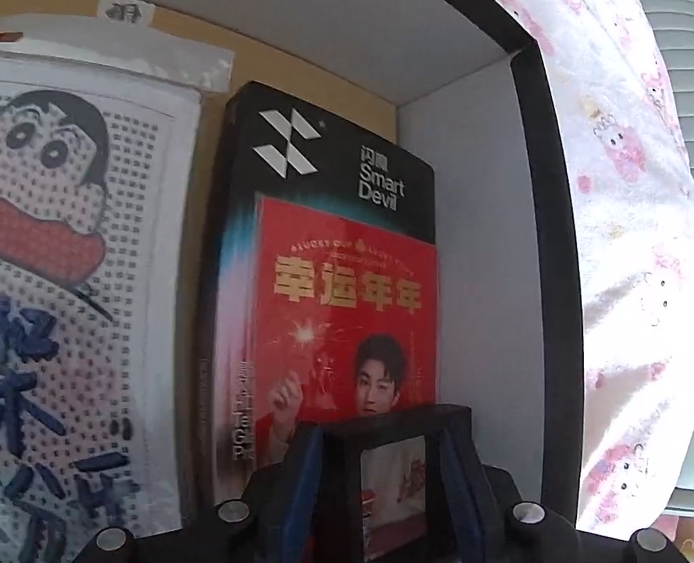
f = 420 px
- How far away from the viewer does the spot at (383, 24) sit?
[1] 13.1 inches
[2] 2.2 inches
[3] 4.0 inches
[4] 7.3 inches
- 4
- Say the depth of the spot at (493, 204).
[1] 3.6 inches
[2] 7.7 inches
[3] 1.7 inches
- 2
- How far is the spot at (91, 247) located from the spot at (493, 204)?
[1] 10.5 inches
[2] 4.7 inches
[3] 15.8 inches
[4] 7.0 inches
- 4
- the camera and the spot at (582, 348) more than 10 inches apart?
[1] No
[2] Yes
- 1
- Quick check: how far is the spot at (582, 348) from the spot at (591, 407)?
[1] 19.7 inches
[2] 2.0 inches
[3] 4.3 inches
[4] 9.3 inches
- 4
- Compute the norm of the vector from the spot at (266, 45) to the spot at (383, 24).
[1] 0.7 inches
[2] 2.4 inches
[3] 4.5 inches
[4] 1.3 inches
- 2
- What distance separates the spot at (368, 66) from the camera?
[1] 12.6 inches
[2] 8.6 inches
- 2
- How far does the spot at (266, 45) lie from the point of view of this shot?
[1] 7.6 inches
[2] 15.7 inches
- 1
